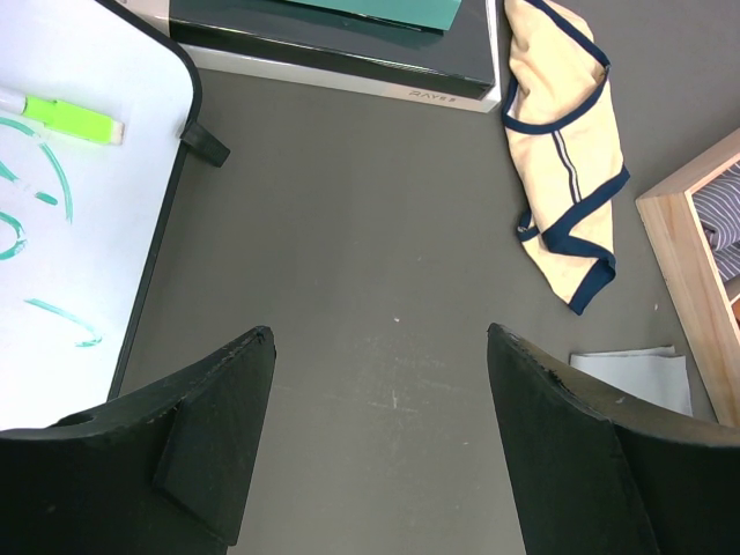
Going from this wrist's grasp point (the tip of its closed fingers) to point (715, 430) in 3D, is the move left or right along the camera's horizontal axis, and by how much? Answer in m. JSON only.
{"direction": "right", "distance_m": 0.049}

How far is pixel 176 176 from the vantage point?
0.262 m

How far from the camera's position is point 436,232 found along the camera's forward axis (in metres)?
0.351

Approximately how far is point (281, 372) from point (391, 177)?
0.531 ft

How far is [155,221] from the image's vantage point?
0.256 m

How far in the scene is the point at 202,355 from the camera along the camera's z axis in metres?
0.293

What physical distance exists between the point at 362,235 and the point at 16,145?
0.201 m

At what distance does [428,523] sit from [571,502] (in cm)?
31.1

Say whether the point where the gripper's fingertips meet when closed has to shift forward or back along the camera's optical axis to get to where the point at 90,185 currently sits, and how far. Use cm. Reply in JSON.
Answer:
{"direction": "forward", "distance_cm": 7.5}

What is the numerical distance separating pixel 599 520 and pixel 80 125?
24.7cm

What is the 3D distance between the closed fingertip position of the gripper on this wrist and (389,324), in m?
0.190

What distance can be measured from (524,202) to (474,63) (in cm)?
12.1

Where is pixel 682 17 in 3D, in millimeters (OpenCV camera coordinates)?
(303, -257, 442)

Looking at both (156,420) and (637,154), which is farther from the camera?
(637,154)

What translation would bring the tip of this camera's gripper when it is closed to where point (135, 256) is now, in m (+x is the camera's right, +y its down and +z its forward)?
(-0.135, -0.032, 0.101)

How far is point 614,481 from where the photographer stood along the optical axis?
6.7 cm

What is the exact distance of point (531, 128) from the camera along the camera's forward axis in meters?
0.363

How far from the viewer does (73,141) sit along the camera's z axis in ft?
0.705

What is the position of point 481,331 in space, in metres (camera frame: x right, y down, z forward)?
(0.086, 0.043, 0.368)

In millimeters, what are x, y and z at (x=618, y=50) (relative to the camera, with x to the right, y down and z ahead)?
(224, -211, 413)

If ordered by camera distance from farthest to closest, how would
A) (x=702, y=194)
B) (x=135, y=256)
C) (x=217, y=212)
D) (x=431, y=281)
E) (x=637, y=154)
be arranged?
(x=637, y=154), (x=702, y=194), (x=431, y=281), (x=217, y=212), (x=135, y=256)

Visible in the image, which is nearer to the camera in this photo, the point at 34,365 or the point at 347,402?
the point at 34,365

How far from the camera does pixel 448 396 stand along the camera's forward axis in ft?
1.176

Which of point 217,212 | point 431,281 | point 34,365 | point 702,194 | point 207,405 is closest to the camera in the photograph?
point 207,405

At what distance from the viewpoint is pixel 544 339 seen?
15.39 inches

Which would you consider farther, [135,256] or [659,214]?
[659,214]

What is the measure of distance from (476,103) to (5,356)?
33.4 cm
